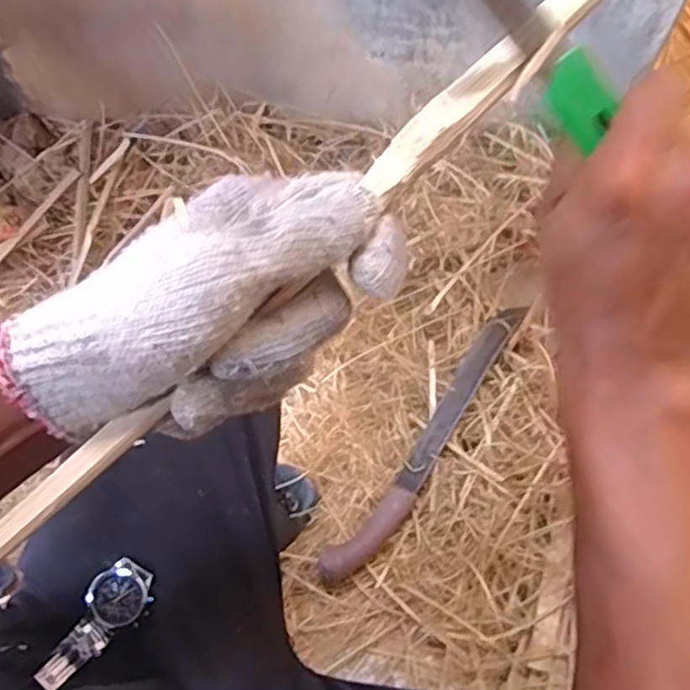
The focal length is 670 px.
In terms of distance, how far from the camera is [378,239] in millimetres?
240

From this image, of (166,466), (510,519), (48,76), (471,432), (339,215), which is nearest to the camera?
(339,215)

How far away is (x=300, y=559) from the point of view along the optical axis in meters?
0.775

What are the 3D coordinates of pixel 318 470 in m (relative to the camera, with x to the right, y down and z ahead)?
(-0.033, 0.156, 0.819)

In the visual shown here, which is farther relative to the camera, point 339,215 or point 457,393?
point 457,393

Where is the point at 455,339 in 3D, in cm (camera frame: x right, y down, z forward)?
(14.2, -0.5, 87.6)

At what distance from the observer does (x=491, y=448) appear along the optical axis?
0.775m

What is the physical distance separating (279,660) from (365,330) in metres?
0.554

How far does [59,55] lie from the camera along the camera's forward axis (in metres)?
1.060

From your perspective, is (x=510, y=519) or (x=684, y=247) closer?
(x=684, y=247)

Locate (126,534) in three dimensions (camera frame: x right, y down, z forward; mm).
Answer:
(-151, 131, 449)

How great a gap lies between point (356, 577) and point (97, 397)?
59.7 centimetres

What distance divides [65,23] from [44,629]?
903 millimetres

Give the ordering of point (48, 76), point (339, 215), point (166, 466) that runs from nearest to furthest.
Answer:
point (339, 215)
point (166, 466)
point (48, 76)

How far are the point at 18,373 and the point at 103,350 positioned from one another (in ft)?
0.122

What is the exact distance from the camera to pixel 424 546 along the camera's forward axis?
30.03 inches

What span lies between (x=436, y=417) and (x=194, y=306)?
63.5cm

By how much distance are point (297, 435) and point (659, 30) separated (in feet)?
2.127

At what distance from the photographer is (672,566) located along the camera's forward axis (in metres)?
0.238

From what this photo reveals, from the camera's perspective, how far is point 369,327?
35.60 inches

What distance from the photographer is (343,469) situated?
0.812 m

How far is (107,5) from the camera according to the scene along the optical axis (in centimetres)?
95.6

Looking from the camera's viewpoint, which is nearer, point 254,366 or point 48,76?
point 254,366
